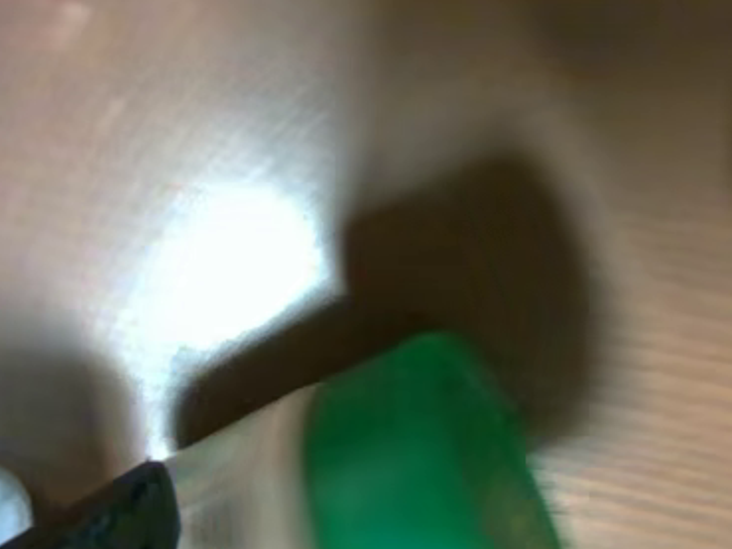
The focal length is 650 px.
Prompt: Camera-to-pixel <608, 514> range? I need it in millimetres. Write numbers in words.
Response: one hundred fifty-two millimetres

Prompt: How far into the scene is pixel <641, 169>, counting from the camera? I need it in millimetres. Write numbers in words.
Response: one hundred twenty-four millimetres

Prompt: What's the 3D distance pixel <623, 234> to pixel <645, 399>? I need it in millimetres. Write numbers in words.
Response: forty millimetres

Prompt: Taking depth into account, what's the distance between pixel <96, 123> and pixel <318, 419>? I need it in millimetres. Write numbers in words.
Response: seventy-five millimetres

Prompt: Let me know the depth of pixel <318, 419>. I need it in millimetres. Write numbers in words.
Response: one hundred sixteen millimetres

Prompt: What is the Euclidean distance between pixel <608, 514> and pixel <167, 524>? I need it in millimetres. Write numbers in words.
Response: one hundred ten millimetres

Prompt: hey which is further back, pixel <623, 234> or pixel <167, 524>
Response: pixel <623, 234>

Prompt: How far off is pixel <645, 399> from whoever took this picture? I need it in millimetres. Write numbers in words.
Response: one hundred forty millimetres

